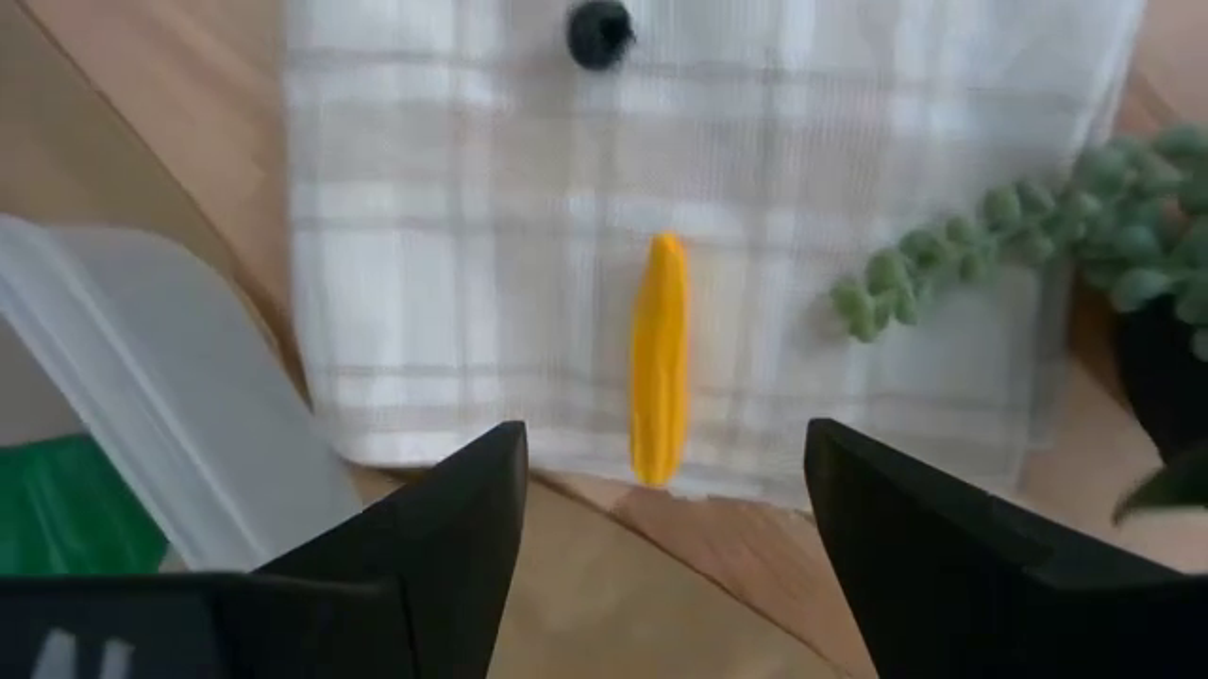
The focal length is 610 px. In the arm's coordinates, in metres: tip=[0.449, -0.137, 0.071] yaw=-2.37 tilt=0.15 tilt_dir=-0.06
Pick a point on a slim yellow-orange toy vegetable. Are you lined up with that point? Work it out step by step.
Slim yellow-orange toy vegetable: pixel (657, 359)
Going straight down, the gripper lands at: (677, 373)
Gap right in the image ≈ -0.005 m
Gap up in the image ≈ 0.003 m
Image right, in the arm's axes = (cos(yaw), sin(yaw)) = (cos(-2.37), sin(-2.37)) = (-0.717, -0.697)
Image up, in the arm's axes = (-sin(yaw), cos(yaw)) = (0.697, -0.717)
Move = gap right × image right + gap up × image up = -0.005 × (-0.717, -0.697) + 0.003 × (0.697, -0.717) = (0.006, 0.001) m
Goal = tip + move = (0.449, -0.137) + (0.006, 0.001) = (0.455, -0.136) m
Length of the move = √(0.006² + 0.001²) = 0.006 m
Lined up (within 0.02 m)? 0.006 < 0.02, so yes
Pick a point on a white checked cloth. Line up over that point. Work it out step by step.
White checked cloth: pixel (852, 170)
Going straight down, the gripper lands at: (677, 373)
Gap right in the image ≈ 0.041 m
Gap up in the image ≈ 0.048 m
Image right, in the arm's axes = (cos(yaw), sin(yaw)) = (cos(-2.37), sin(-2.37)) = (-0.717, -0.697)
Image up, in the arm's axes = (-sin(yaw), cos(yaw)) = (0.697, -0.717)
Move = gap right × image right + gap up × image up = 0.041 × (-0.717, -0.697) + 0.048 × (0.697, -0.717) = (0.004, -0.063) m
Goal = tip + move = (0.449, -0.137) + (0.004, -0.063) = (0.453, -0.200) m
Length of the move = √(0.004² + (-0.063)²) = 0.063 m
Already lined up (within 0.02 m)? 0.063 ≥ 0.02, so no
